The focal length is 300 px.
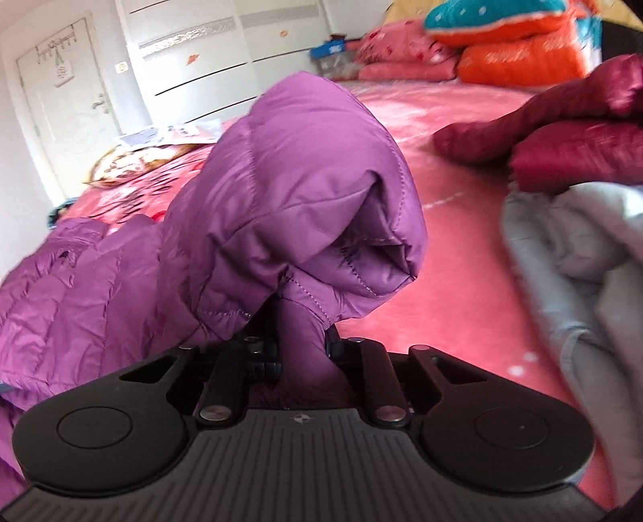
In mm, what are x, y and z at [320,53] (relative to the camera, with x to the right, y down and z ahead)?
(29, -1582, 1844)

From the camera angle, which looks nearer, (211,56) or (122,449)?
(122,449)

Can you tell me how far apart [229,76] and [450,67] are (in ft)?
5.18

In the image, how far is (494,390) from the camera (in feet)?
0.20

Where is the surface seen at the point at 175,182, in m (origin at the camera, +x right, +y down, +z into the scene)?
(-0.297, -0.172, 0.565)

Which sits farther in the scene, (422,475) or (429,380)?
(429,380)

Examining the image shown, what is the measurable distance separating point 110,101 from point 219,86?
957mm

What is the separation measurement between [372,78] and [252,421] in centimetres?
160.4

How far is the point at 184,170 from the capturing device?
0.62 metres

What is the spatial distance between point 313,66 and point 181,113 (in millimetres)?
1090

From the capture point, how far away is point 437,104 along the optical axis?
67.8 centimetres

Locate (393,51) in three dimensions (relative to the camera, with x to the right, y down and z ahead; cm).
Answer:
(34.5, -95.9, 107.3)

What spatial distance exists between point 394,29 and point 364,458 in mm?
1561

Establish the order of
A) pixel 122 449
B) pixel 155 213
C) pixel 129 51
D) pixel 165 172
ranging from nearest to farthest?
pixel 122 449
pixel 155 213
pixel 165 172
pixel 129 51

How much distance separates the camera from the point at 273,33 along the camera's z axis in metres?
1.76

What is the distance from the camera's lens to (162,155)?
664 millimetres

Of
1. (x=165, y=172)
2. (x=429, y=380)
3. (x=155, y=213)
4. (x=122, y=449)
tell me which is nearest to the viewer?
(x=122, y=449)

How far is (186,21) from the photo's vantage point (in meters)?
1.44

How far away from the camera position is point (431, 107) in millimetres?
662

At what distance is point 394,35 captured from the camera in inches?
41.23

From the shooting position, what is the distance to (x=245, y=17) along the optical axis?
160.9cm

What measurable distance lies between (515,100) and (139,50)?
86.52 inches

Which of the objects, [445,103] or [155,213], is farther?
[445,103]
